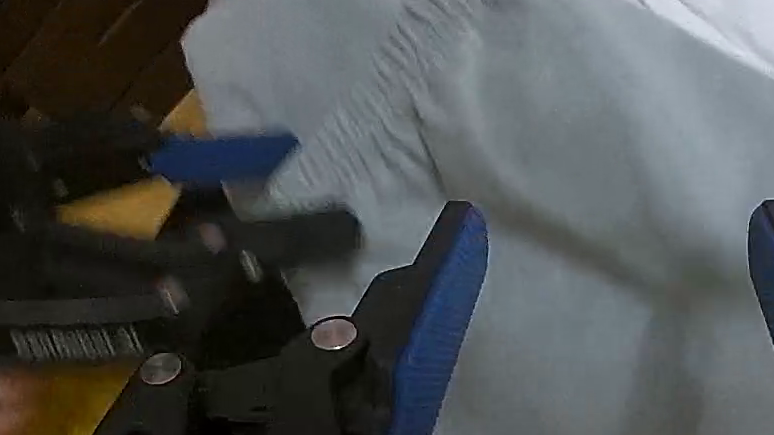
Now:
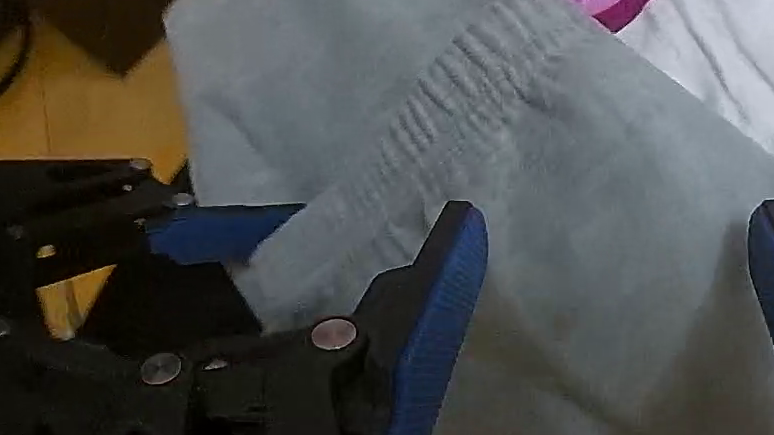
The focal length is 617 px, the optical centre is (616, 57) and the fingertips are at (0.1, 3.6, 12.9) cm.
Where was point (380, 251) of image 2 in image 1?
[379, 150]
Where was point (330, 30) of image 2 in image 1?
[324, 11]
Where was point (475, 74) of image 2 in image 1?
out of view
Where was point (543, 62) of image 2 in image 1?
out of view
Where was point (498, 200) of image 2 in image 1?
[470, 79]
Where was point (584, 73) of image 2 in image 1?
out of view
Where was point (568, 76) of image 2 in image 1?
out of view
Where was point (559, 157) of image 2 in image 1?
[518, 38]
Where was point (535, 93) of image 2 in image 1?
out of view
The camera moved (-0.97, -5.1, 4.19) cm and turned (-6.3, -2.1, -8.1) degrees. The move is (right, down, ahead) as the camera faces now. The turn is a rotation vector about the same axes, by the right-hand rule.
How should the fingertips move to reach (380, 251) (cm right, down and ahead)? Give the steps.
Same point in image 1: (379, 150)
Lens distortion: noticeable, but triangulation still works here
Corrected for the turn = (379, 150) rotated by (6.3, 2.1, 8.1) degrees = (400, 49)
Disparity in y = 49 − 251 = -202 px
Pixels from centre = 49 − 57 = -8 px
Depth = (focal length × move down − pixels from centre × move ahead) ÷ disparity = (617 × (-5.1) − (-8) × 4.19) ÷ (-202) = (-3146.7 − (-33.52)) ÷ (-202) = -3113.18 ÷ (-202) = 15.4 cm
Right of the camera ≈ -6.5 cm
Down from the camera ≈ 5.3 cm
Offset = (right, down, depth) − fingertips = (-6.5, 5.3, 15.4) − (0.1, 3.6, 12.9) = (-6.6, 1.7, 2.5) cm
If I closed now, would that point be between the fingertips? no
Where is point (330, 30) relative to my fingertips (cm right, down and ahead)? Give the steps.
Same point in image 1: (324, 11)
Lens distortion: noticeable, but triangulation still works here
Corrected for the turn = (324, 11) rotated by (6.3, 2.1, 8.1) degrees = (360, -96)
Disparity in y = -96 − 30 = -126 px
Pixels from centre = -96 − 57 = -153 px
Depth = (focal length × move down − pixels from centre × move ahead) ÷ disparity = (617 × (-5.1) − (-153) × 4.19) ÷ (-126) = (-3146.7 − (-641.07)) ÷ (-126) = -2505.63 ÷ (-126) = 19.9 cm
Right of the camera ≈ -10.0 cm
Down from the camera ≈ -0.9 cm
Offset = (right, down, depth) − fingertips = (-10.0, -0.9, 19.9) − (0.1, 3.6, 12.9) = (-10.1, -4.5, 7.0) cm
If I closed now, would that point be between the fingertips? no
